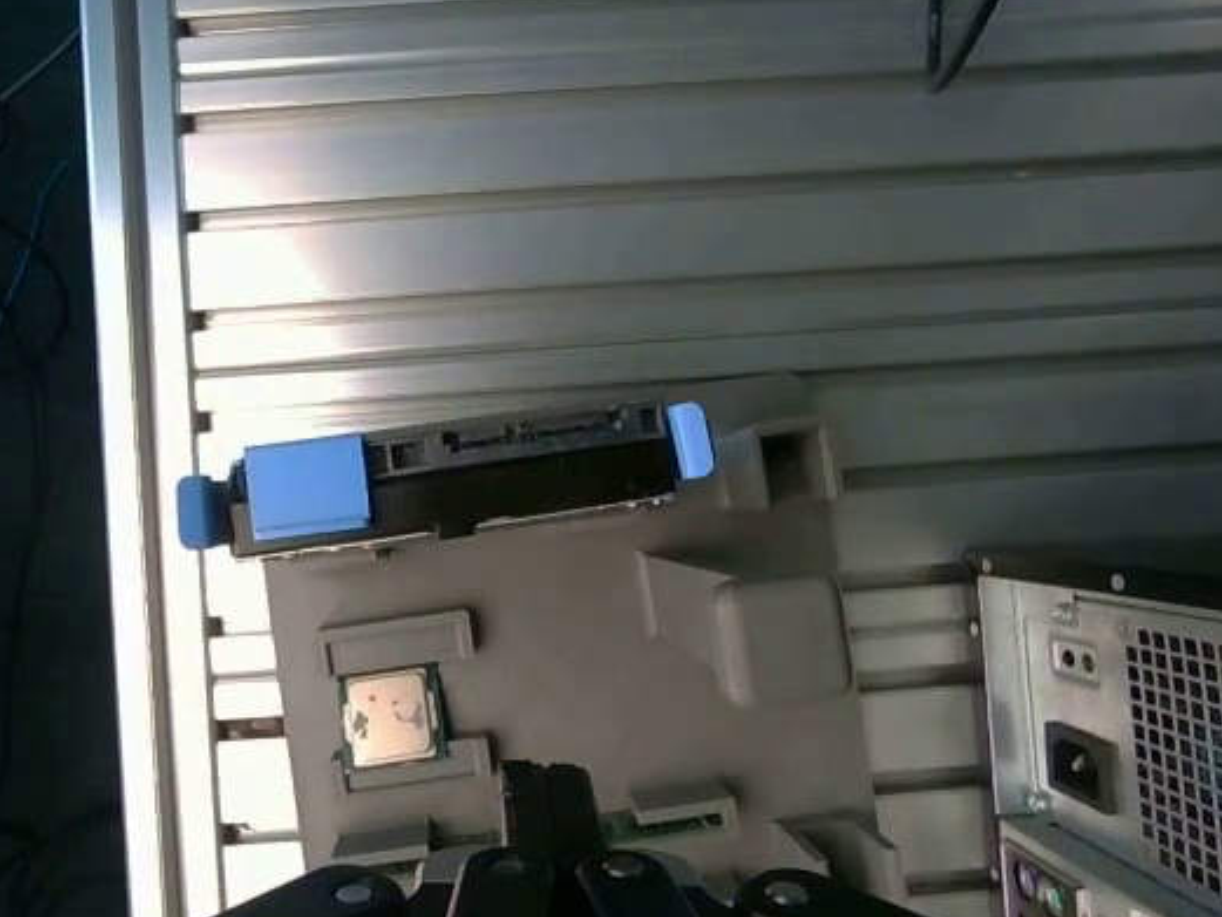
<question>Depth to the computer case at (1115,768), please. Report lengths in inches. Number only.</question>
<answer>12</answer>
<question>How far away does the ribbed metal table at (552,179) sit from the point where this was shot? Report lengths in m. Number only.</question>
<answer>0.37</answer>
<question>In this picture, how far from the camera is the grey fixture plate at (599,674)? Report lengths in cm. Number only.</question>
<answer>35</answer>
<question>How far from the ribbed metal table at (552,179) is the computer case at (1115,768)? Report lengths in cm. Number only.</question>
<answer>29</answer>
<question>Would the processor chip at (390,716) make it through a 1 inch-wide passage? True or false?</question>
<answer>False</answer>
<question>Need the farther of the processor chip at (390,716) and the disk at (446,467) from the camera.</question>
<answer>processor chip</answer>
